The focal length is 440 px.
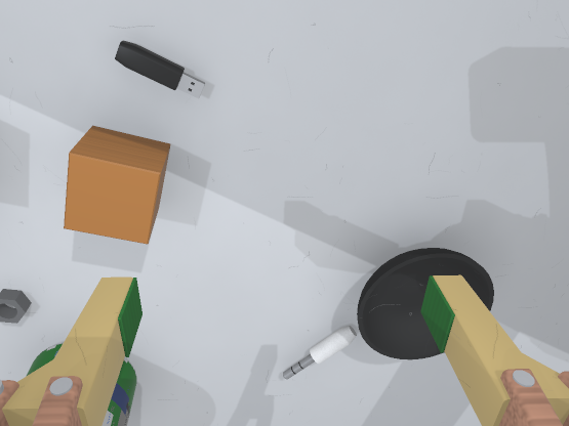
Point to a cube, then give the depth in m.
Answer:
(115,184), 0.209 m

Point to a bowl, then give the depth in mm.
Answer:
(403, 299), 313 mm

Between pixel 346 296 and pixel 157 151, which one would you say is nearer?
pixel 157 151

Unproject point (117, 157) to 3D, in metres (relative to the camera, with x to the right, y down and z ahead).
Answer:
(-0.080, -0.027, 0.210)

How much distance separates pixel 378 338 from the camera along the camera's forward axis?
306 millimetres

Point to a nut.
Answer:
[8, 311]

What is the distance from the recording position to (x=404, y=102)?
9.77 inches

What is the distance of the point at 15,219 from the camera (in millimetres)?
257

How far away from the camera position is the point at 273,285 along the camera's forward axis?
0.300 meters

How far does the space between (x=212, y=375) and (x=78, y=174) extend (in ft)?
0.650

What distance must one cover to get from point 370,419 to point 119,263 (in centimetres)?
25.4

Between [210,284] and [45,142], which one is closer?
[45,142]

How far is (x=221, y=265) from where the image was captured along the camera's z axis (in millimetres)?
288

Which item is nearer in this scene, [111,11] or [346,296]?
[111,11]

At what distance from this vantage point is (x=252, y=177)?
10.23 inches

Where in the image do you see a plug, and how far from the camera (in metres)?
(158, 69), 0.216 metres

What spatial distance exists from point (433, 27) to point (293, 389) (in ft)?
0.905

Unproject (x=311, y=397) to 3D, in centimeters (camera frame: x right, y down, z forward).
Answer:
(2.2, 15.2, 36.0)

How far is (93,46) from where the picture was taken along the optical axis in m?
0.217

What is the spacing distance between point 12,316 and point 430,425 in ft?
1.144

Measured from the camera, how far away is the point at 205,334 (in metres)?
0.315
